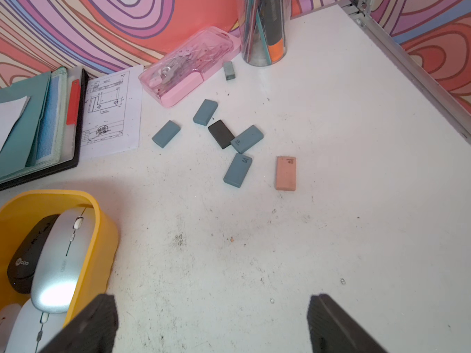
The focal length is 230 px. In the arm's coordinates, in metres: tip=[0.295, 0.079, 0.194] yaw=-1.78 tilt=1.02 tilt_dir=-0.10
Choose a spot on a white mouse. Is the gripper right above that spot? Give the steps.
White mouse: pixel (36, 326)
Spot straight below the gripper: (249, 320)
Error right in the image ≈ -0.224 m
Error up in the image ≈ -0.007 m
Image right, in the arm's axes = (cos(yaw), sin(yaw)) = (cos(-1.78), sin(-1.78)) = (-0.208, -0.978)
Image up, in the arm's axes = (-sin(yaw), cos(yaw)) = (0.978, -0.208)
Move = error right * image right + error up * image up = -0.224 * (-0.208, -0.978) + (-0.007) * (0.978, -0.208) = (0.040, 0.221) m
Target = tip + move = (0.295, 0.079) + (0.040, 0.221) = (0.335, 0.300) m
Distance to move = sqrt(0.040^2 + 0.221^2) = 0.225 m
Lined up (within 0.02 m)? 0.225 >= 0.02, so no
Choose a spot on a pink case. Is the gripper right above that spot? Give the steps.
Pink case: pixel (187, 66)
Spot straight below the gripper: (249, 320)
Error right in the image ≈ -0.093 m
Error up in the image ≈ 0.403 m
Image right, in the arm's axes = (cos(yaw), sin(yaw)) = (cos(-1.78), sin(-1.78)) = (-0.208, -0.978)
Image up, in the arm's axes = (-sin(yaw), cos(yaw)) = (0.978, -0.208)
Move = error right * image right + error up * image up = -0.093 * (-0.208, -0.978) + 0.403 * (0.978, -0.208) = (0.413, 0.007) m
Target = tip + move = (0.295, 0.079) + (0.413, 0.007) = (0.708, 0.086) m
Distance to move = sqrt(0.413^2 + 0.007^2) = 0.413 m
Lined up (within 0.02 m)? 0.413 >= 0.02, so no
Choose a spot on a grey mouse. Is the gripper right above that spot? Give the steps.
Grey mouse: pixel (66, 244)
Spot straight below the gripper: (249, 320)
Error right in the image ≈ -0.202 m
Error up in the image ≈ 0.071 m
Image right, in the arm's axes = (cos(yaw), sin(yaw)) = (cos(-1.78), sin(-1.78)) = (-0.208, -0.978)
Image up, in the arm's axes = (-sin(yaw), cos(yaw)) = (0.978, -0.208)
Move = error right * image right + error up * image up = -0.202 * (-0.208, -0.978) + 0.071 * (0.978, -0.208) = (0.111, 0.183) m
Target = tip + move = (0.295, 0.079) + (0.111, 0.183) = (0.406, 0.262) m
Distance to move = sqrt(0.111^2 + 0.183^2) = 0.214 m
Lined up (within 0.02 m)? 0.214 >= 0.02, so no
